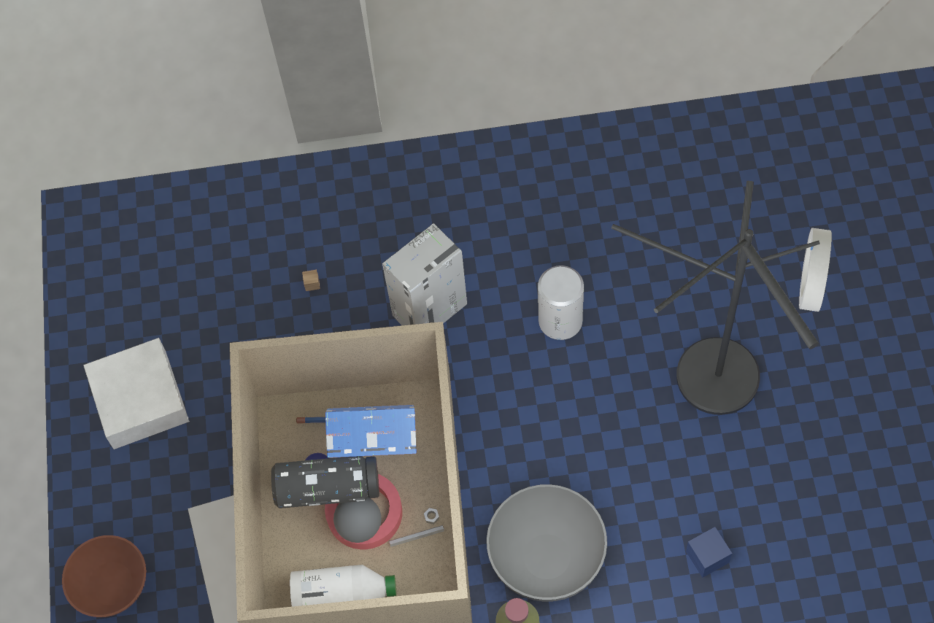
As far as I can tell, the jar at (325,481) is two hundred twenty-seven centimetres from the camera.
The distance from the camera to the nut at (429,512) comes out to two hundred thirty-eight centimetres.
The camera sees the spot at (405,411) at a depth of two hundred thirty centimetres.
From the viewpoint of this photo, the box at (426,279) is two hundred thirty-six centimetres away.
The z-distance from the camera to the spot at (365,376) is two hundred forty-five centimetres.
